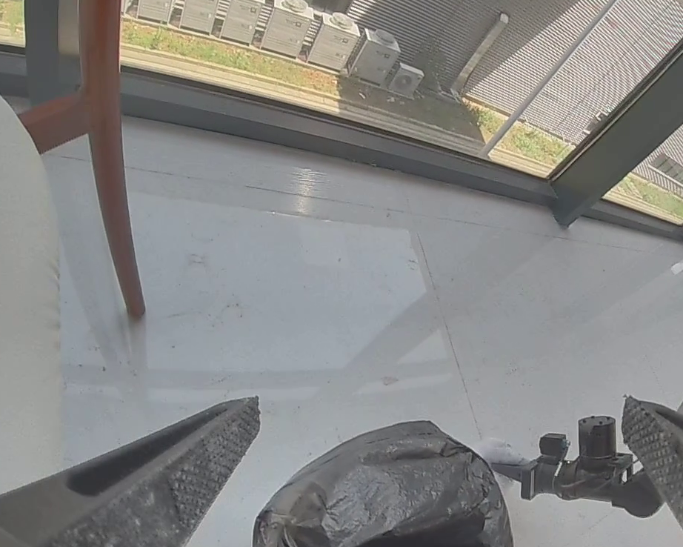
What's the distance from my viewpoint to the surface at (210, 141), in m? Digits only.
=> 0.844
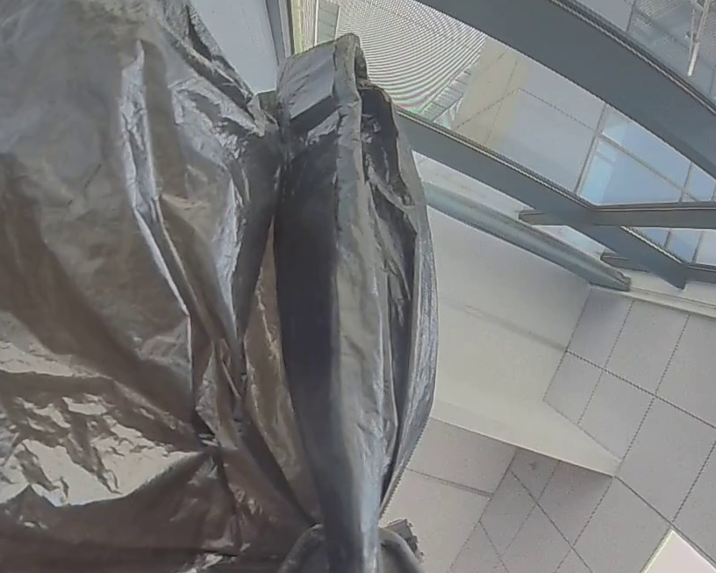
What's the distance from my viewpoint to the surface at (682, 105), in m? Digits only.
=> 0.999
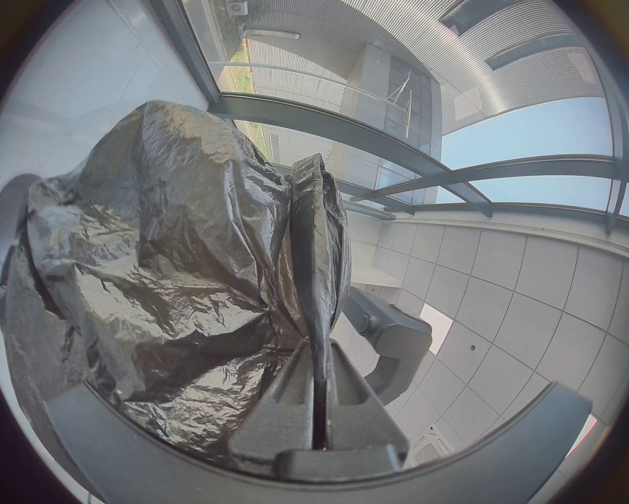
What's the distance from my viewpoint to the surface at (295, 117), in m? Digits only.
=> 0.871
